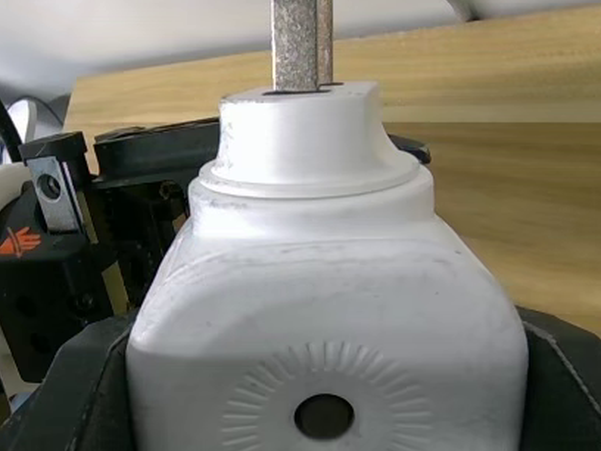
Query: Point column 535, row 330 and point column 143, row 257: which is further from the camera?
Result: Point column 143, row 257.
Query: From the camera, how far is the heater at column 324, row 410 (cm)?
Result: 8.1 cm.
Query: Would you say point column 317, row 355 sits under 6 cm away from the camera?
Result: No.
Query: What's the depth of point column 482, row 295 in this frame (cm)?
Result: 7.7 cm.
Query: Estimate the distance between the camera and point column 265, row 248. I need it in cm.
Result: 7.7 cm.
